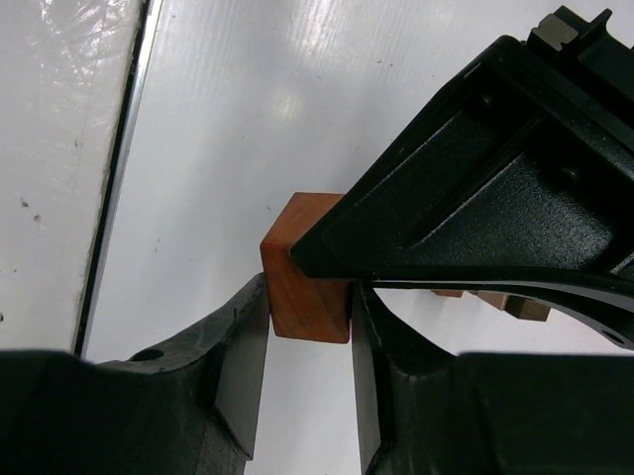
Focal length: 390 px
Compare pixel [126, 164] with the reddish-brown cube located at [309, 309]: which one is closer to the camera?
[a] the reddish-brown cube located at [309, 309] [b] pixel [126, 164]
[a] the reddish-brown cube located at [309, 309]
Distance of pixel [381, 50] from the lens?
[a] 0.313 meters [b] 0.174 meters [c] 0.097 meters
[a] 0.313 meters
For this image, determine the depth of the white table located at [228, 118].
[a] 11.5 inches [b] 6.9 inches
[a] 11.5 inches
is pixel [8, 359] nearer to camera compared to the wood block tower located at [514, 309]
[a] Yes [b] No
[a] Yes
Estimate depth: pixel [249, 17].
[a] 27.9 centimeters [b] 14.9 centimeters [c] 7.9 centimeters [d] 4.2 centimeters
[a] 27.9 centimeters
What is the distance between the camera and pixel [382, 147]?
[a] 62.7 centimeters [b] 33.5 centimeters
[b] 33.5 centimeters
